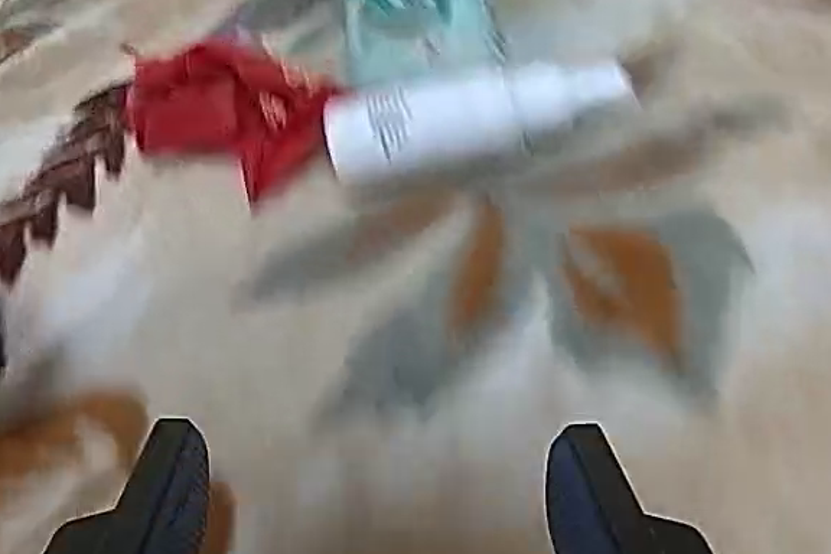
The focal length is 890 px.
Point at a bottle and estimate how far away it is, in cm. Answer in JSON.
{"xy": [409, 127], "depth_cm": 27.5}
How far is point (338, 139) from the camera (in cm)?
28.0
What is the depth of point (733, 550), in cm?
17.6
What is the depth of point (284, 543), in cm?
22.0
